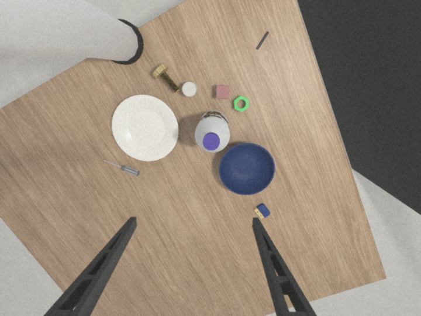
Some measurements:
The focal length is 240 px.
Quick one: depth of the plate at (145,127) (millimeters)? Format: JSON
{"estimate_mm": 585}
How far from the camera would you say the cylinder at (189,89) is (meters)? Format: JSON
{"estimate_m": 0.525}
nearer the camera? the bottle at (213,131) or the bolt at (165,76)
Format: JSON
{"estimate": "bottle"}
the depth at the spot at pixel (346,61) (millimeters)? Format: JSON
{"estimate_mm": 893}
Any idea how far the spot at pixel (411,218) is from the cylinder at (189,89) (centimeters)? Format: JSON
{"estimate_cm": 156.7}
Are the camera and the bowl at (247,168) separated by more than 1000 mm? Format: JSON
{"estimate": false}
